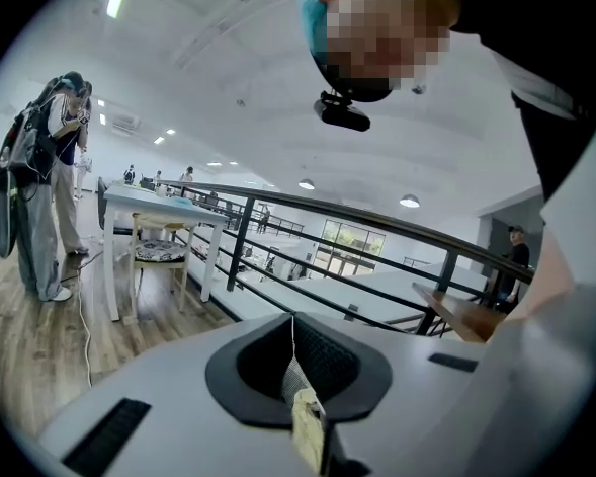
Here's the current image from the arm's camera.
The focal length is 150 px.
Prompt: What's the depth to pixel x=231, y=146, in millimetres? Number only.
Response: 3534

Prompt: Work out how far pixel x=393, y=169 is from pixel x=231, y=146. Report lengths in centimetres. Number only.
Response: 480.5

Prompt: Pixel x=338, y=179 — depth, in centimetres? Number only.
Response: 594.8

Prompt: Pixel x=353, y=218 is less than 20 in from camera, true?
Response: nope

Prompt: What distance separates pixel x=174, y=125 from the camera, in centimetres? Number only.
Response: 221.8

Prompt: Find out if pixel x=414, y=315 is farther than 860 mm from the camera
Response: yep

